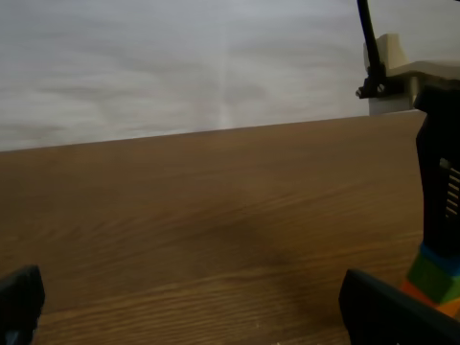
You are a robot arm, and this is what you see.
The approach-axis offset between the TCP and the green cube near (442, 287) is 9cm.
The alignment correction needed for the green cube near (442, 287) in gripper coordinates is 17cm right and 9cm down.
